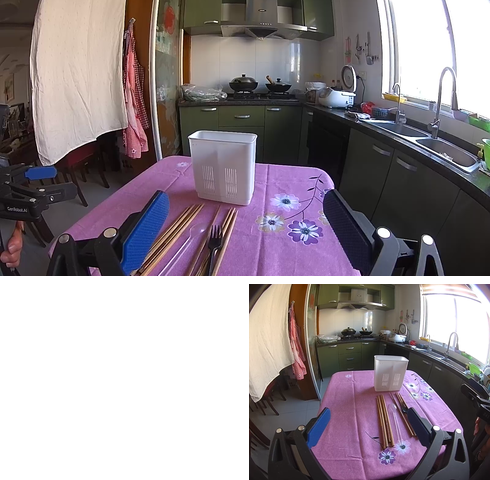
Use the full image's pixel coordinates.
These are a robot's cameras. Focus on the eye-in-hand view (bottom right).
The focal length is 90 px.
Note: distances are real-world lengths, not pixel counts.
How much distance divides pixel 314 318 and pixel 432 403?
2.064 m

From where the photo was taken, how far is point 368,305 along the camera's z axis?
56.23 inches

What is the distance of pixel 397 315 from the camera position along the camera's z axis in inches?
66.52

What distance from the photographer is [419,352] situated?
984mm

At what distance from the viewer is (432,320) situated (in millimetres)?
1105

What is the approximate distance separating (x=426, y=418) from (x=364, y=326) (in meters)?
2.350

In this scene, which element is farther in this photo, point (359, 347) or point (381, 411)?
point (359, 347)

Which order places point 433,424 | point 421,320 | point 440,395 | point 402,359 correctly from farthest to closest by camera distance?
point 421,320 > point 440,395 > point 402,359 > point 433,424

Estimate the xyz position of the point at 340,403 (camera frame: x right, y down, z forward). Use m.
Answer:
(-0.114, 0.082, 0.362)

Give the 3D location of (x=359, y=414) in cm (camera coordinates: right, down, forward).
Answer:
(-3.3, 11.3, 31.6)

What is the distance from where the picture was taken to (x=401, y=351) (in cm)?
126.8

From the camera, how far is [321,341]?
145.6 cm

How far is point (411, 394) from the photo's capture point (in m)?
0.418

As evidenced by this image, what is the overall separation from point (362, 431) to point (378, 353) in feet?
6.198

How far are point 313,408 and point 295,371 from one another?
2.015 ft

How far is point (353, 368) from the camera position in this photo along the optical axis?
76.37 inches

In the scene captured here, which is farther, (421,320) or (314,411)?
(421,320)
